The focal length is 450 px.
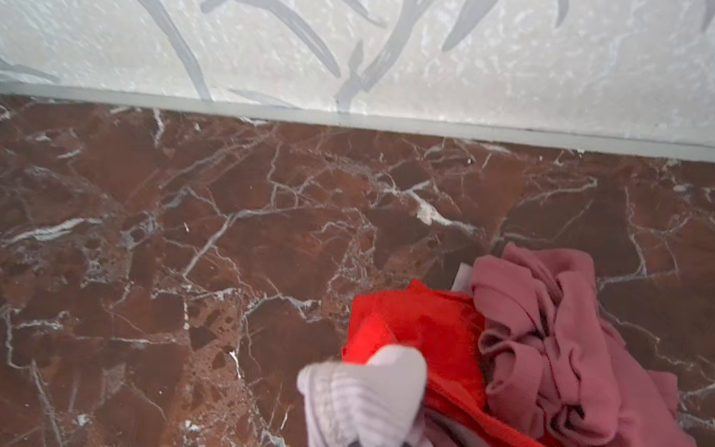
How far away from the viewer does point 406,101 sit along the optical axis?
0.564 metres

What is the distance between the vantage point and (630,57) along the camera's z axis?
44.0 centimetres

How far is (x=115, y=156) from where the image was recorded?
0.609 metres

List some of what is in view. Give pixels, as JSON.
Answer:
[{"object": "pale lilac-pink cloth", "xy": [367, 397]}, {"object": "mauve cloth", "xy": [568, 354]}]

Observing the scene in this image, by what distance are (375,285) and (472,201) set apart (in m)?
0.139

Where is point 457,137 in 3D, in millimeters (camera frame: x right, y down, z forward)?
(121, -97, 539)

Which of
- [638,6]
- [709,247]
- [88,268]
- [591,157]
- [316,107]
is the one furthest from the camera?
[316,107]

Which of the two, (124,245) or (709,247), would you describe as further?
(124,245)

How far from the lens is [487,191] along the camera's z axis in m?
0.502

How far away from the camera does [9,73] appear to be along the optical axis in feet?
2.361

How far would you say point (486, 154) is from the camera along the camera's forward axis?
0.523 meters

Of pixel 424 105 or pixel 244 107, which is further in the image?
pixel 244 107

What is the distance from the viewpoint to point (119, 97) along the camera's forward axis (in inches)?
26.06

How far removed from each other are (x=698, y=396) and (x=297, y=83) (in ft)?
1.714

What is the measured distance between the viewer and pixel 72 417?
0.465 m

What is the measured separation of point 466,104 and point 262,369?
0.362 meters

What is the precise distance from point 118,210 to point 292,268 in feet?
0.787

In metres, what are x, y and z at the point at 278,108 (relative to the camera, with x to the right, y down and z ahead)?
(-0.106, -0.147, 0.617)
